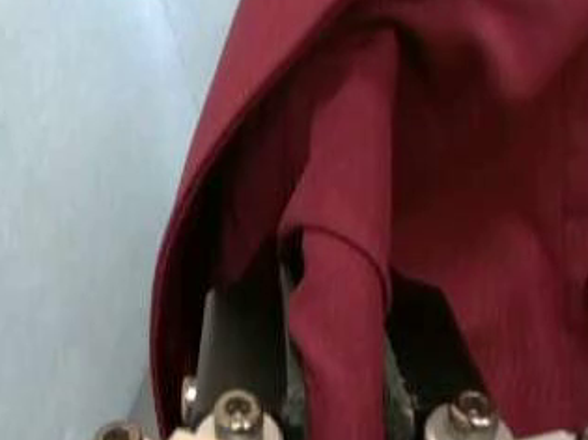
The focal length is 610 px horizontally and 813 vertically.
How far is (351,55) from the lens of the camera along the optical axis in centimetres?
12.9

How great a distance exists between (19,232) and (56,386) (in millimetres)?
116

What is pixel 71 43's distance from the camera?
55.5 cm

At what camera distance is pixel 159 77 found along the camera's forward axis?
68.4 centimetres

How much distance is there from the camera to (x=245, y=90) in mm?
121

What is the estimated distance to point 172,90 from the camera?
70.4 cm

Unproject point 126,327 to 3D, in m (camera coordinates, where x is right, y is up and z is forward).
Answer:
(-0.180, -0.086, 0.634)

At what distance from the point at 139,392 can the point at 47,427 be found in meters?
0.137

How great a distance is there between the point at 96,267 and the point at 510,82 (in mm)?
515

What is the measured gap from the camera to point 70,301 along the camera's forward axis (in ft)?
1.818

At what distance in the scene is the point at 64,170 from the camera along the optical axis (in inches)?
21.57

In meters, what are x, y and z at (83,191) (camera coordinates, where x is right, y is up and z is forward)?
(-0.202, 0.021, 0.570)

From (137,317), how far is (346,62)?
22.42 inches

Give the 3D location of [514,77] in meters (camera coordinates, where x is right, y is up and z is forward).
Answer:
(0.049, 0.024, 0.142)

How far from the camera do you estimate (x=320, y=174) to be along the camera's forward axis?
114 millimetres

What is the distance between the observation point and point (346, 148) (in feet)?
0.383
